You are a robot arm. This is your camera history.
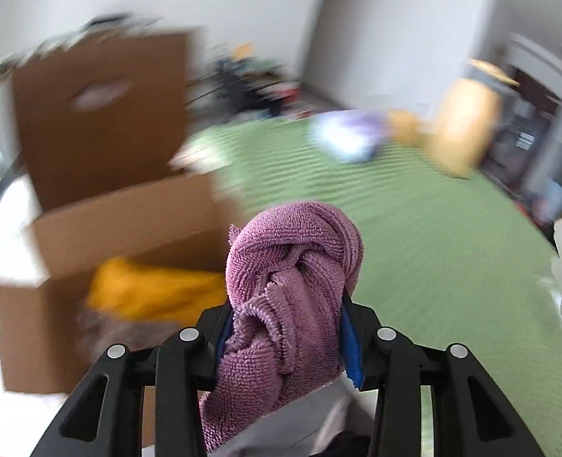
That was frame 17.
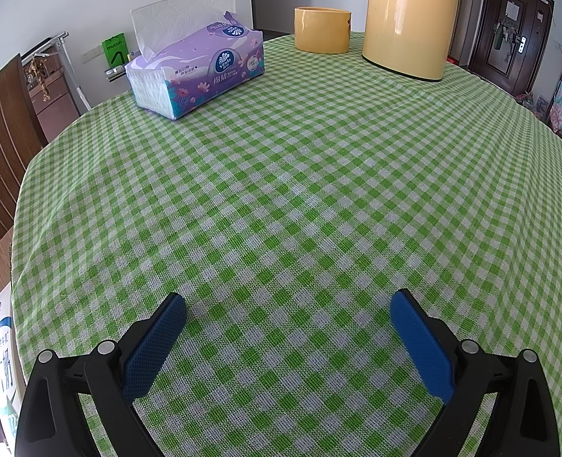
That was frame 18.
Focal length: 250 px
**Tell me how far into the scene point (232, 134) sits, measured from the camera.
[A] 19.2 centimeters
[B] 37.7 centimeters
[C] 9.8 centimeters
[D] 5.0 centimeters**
A

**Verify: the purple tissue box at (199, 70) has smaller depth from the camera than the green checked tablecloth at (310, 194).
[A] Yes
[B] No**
B

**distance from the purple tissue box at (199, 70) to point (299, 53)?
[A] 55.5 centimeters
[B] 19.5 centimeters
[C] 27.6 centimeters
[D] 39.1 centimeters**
B

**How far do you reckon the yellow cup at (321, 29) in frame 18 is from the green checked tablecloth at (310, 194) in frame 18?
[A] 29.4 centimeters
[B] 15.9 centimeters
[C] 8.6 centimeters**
A

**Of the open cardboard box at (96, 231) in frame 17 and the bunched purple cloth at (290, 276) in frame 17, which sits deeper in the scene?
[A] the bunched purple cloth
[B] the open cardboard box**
B

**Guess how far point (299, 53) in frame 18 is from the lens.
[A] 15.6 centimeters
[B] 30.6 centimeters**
B

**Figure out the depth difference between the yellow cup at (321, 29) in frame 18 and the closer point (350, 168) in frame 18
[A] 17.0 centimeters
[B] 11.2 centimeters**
B

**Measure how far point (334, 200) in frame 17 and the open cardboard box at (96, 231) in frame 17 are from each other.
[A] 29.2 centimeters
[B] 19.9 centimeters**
A

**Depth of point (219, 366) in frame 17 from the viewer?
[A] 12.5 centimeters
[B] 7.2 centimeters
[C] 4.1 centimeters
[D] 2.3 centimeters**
B

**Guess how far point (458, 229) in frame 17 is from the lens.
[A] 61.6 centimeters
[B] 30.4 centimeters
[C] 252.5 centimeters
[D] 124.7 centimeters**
B

